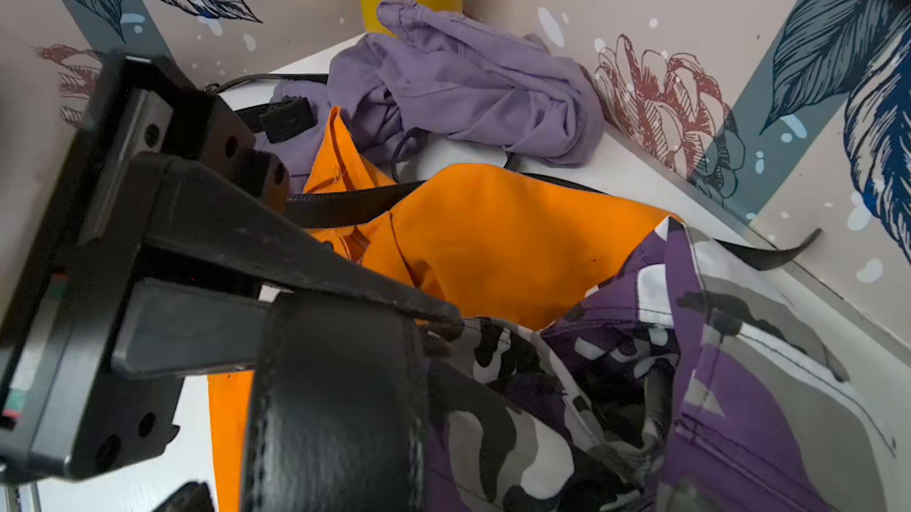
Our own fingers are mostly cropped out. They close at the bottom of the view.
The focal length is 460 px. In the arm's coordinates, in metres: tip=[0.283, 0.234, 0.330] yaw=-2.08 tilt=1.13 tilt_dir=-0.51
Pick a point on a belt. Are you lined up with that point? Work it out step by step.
Belt: pixel (333, 426)
Going straight down, the gripper lands at: (439, 503)
Error right in the image ≈ -0.021 m
Error up in the image ≈ 0.010 m
Image right, in the arm's axes = (cos(yaw), sin(yaw)) = (cos(-2.08), sin(-2.08)) = (-0.487, -0.873)
Image up, in the arm's axes = (-sin(yaw), cos(yaw)) = (0.873, -0.487)
Move = error right × image right + error up × image up = -0.021 × (-0.487, -0.873) + 0.010 × (0.873, -0.487) = (0.019, 0.013) m
Goal = tip + move = (0.283, 0.234) + (0.019, 0.013) = (0.302, 0.247) m
Length of the move = √(0.019² + 0.013²) = 0.023 m
Lined up (within 0.02 m)? 0.023 ≥ 0.02, so no
